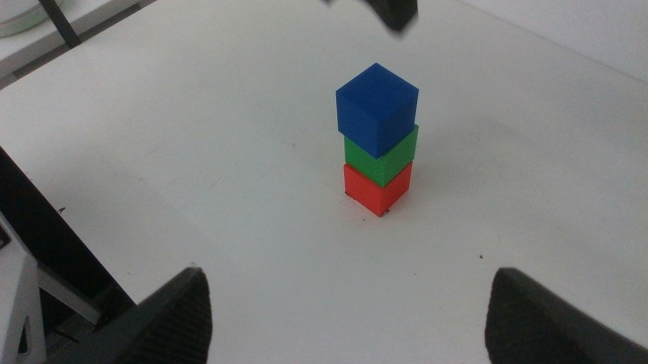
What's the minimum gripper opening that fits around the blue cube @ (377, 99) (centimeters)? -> The physical width of the blue cube @ (377, 99) comes out to 7.1 centimeters.
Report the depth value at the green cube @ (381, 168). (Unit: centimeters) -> Seen from the camera, the green cube @ (381, 168) lies at a depth of 41.7 centimeters.
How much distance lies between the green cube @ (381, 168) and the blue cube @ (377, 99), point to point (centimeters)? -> Straight-line distance, the green cube @ (381, 168) to the blue cube @ (377, 99): 7.1 centimeters.
